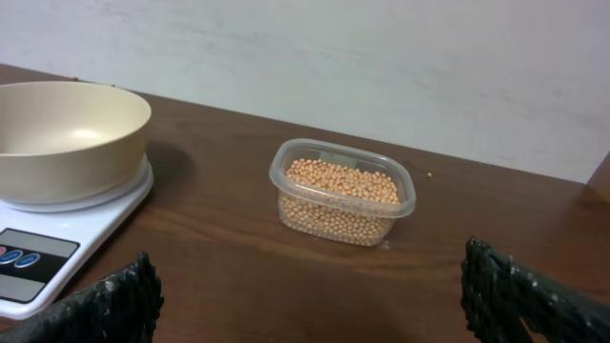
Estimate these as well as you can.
How much do the fingers need to go left or right to get in line with the bowl at (72, 123)?
Left 26.9 cm.
Must the end effector translate rightward to align with the scale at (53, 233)? True or false?
False.
would 6 cm of forward travel leave the gripper short of the scale
True or false?
True.
